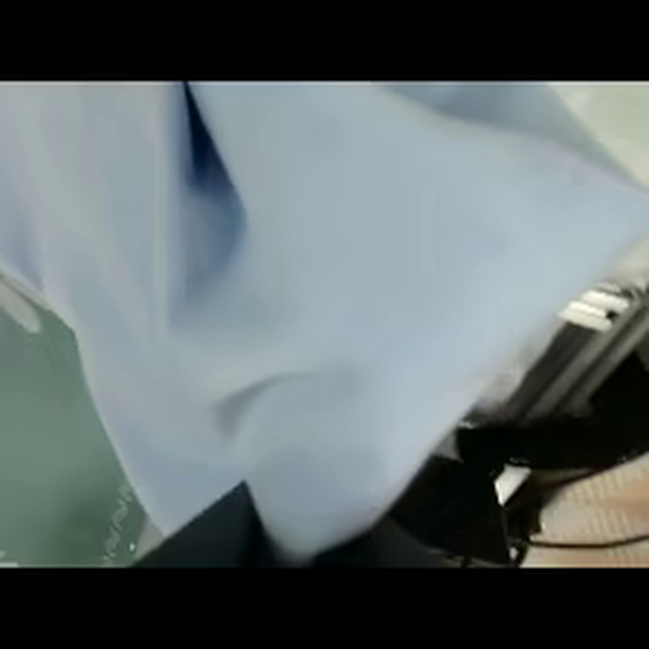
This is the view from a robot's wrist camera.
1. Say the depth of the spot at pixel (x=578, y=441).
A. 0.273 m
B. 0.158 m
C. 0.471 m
C.
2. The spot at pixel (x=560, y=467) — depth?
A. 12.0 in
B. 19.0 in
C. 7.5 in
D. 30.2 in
B.
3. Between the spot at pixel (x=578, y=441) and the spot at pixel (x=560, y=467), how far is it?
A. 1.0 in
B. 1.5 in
A.
